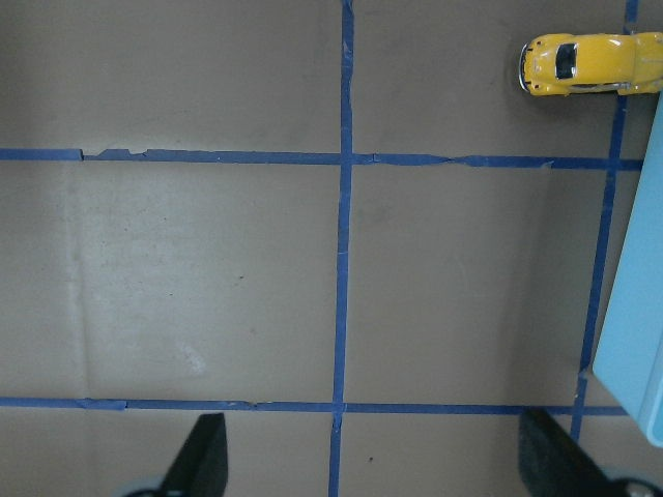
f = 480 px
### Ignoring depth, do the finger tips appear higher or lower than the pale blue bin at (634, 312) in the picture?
lower

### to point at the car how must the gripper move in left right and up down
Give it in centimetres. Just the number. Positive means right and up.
(18.3, 17.6)

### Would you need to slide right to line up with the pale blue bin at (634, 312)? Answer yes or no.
yes

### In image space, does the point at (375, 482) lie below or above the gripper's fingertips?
below

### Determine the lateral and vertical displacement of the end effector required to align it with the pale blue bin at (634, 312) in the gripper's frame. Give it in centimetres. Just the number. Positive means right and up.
(24.2, -2.3)

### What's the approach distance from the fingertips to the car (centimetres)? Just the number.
23.4

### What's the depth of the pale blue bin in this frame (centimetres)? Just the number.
40.6

